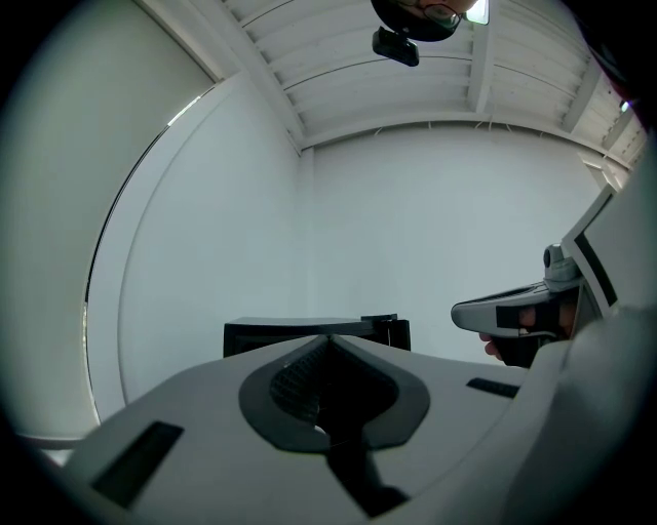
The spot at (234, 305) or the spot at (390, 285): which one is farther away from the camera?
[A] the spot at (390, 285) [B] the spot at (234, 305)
A
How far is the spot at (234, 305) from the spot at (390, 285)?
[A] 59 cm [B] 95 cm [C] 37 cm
B
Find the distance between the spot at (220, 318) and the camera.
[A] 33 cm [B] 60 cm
B
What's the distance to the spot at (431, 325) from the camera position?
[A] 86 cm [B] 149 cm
A
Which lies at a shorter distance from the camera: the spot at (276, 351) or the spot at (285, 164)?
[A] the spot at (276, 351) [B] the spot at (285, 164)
A
